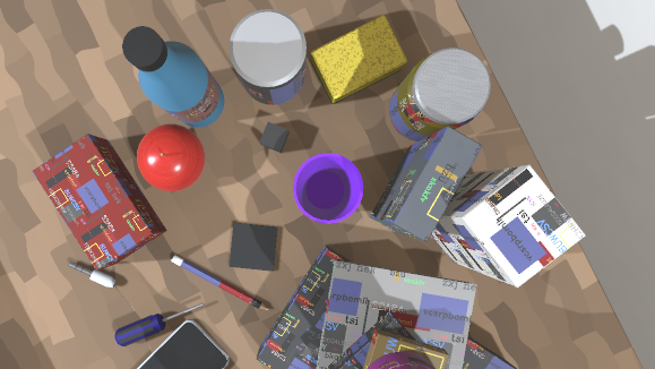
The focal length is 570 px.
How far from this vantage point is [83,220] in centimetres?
57.4

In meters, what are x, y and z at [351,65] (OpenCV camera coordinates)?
(0.024, -0.127, 0.620)

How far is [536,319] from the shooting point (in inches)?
25.93

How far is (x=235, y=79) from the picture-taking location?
0.651m

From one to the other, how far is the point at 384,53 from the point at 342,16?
77mm

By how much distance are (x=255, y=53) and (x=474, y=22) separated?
76.2cm

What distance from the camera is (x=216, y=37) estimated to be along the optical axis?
65.1 centimetres

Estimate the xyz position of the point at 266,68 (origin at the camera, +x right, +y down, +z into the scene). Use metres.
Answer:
(-0.059, -0.110, 0.543)

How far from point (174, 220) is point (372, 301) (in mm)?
243

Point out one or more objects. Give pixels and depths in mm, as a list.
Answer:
- tile [253,247]: 641 mm
- can [269,56]: 543 mm
- screwdriver [145,327]: 617 mm
- bottle [174,77]: 473 mm

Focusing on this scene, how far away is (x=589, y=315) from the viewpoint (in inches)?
26.05

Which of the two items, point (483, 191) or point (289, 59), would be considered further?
point (289, 59)

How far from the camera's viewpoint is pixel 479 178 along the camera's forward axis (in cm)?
56.5

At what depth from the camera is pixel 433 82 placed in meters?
0.521

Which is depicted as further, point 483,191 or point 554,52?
point 554,52

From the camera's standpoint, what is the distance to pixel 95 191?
0.575 metres

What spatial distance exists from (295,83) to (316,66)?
0.055 meters
